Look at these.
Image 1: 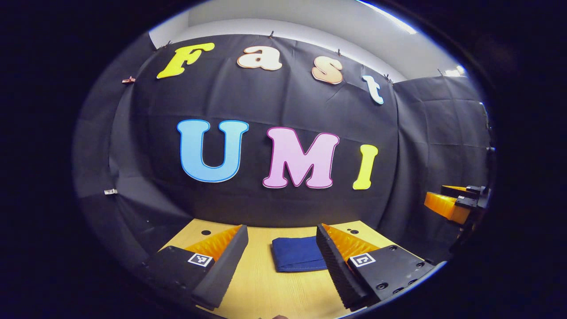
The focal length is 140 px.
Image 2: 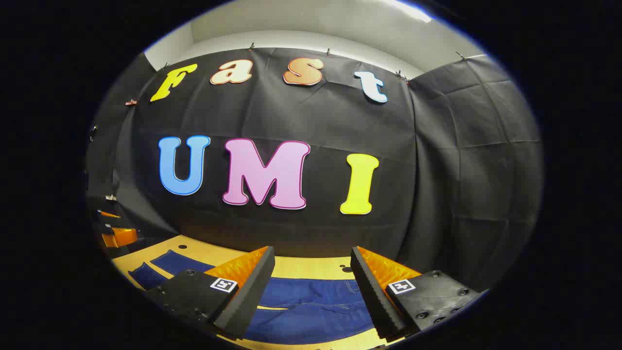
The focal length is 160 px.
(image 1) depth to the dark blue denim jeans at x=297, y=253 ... 474 mm.
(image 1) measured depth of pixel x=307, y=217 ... 706 mm.
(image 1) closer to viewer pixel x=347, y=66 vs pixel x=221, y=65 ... Pixel x=221, y=65.
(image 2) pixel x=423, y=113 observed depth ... 674 mm.
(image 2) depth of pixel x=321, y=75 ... 624 mm.
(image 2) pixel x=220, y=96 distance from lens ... 519 mm.
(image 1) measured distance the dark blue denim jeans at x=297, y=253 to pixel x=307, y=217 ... 258 mm.
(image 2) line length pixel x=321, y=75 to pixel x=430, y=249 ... 1187 mm.
